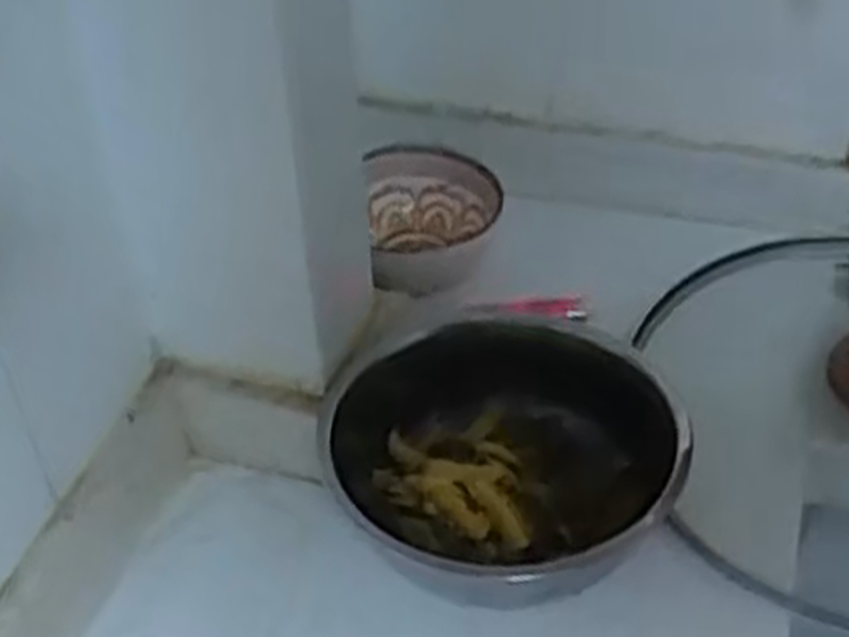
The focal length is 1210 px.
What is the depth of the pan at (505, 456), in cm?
63.3
